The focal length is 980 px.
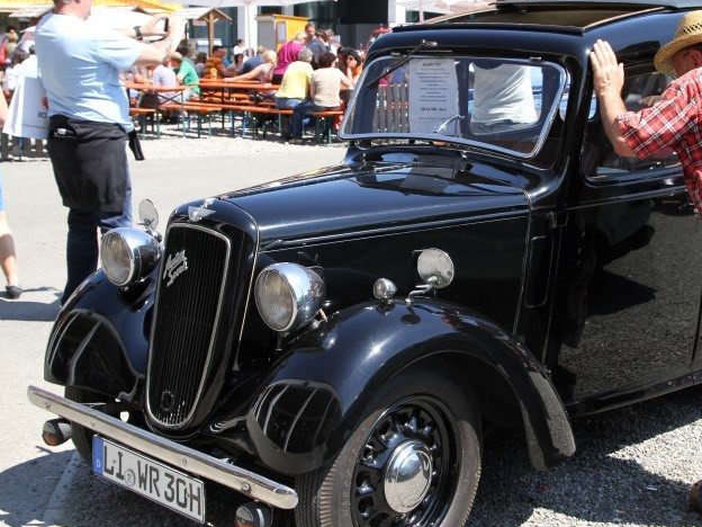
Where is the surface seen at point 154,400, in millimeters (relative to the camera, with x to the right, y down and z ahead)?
(-678, 474, 3528)

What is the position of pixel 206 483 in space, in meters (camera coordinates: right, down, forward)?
(-0.46, 0.70, 3.24)

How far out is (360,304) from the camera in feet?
10.8

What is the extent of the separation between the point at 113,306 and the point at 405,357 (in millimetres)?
1350

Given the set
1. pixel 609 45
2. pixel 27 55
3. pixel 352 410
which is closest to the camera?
pixel 352 410

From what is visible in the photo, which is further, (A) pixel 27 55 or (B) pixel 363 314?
(A) pixel 27 55

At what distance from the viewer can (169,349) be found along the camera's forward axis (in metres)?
3.50

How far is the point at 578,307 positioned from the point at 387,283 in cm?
104

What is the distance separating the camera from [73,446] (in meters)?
4.62

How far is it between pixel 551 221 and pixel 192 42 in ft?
73.5

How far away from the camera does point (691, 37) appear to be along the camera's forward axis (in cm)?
344

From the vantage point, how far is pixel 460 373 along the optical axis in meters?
3.36

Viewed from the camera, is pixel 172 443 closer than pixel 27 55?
Yes

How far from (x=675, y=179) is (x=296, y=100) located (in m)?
12.5

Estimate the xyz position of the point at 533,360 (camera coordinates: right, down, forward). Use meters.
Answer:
(0.64, 0.34, 3.40)

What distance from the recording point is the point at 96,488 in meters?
4.23

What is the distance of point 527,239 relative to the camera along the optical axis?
370cm

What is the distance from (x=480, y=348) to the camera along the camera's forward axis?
3.23 meters

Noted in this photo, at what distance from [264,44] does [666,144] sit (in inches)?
982

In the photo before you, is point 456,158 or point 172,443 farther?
point 456,158

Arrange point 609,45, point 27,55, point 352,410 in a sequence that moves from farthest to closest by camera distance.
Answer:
point 27,55 → point 609,45 → point 352,410

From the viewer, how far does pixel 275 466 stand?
9.90 feet

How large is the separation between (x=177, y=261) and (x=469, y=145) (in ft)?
4.28
